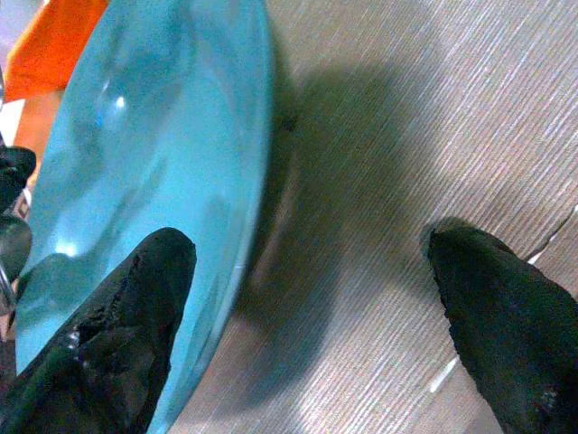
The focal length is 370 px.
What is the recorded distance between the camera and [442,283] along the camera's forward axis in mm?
86

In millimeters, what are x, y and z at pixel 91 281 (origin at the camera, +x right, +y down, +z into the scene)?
(-109, 36, 202)

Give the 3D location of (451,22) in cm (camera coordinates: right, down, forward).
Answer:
(4.8, -5.7, 10.7)

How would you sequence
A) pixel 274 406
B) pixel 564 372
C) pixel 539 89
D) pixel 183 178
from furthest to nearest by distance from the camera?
pixel 183 178, pixel 274 406, pixel 539 89, pixel 564 372

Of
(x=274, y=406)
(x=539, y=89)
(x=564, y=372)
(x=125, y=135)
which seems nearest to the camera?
(x=564, y=372)

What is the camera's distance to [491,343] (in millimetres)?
72

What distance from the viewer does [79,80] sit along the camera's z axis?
21.6 cm

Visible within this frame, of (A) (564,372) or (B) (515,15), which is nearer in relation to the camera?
(A) (564,372)

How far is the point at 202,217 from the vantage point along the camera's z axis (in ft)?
0.471

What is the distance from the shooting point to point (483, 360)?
7.5cm

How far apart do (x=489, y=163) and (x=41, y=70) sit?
30.0 cm

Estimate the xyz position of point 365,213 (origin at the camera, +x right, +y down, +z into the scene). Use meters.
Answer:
(0.023, -0.001, 0.110)

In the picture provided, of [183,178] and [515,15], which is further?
[183,178]

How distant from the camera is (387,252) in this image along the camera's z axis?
0.340 ft

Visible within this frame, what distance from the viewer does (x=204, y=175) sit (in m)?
0.149

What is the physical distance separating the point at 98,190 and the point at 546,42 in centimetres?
22.0

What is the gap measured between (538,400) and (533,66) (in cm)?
7.8

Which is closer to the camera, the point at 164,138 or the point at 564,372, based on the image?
the point at 564,372

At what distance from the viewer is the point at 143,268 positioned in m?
0.075

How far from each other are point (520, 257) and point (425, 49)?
2.59 inches

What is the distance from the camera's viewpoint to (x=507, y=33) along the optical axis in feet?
0.321

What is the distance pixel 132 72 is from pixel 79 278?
4.69 inches

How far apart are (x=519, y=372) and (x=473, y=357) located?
0.045ft
